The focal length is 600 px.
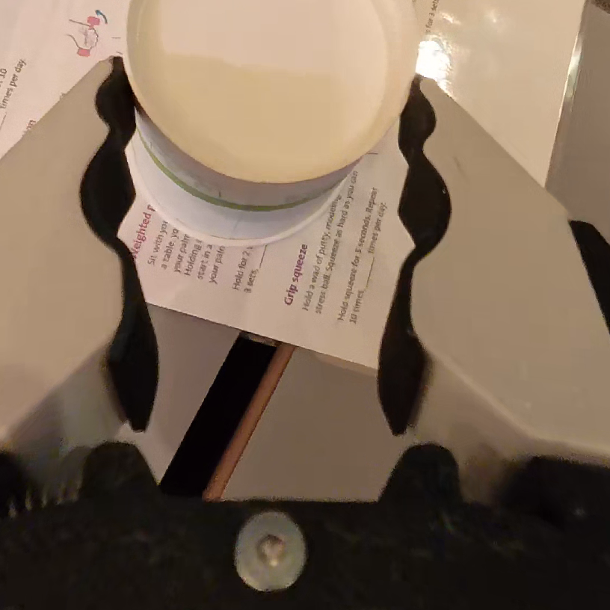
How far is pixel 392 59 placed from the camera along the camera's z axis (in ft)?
0.379

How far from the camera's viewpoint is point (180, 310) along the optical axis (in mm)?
225

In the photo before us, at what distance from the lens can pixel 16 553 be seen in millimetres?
57

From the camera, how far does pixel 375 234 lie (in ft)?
0.761

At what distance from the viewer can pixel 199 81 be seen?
0.111 m

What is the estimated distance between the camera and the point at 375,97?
0.116 meters
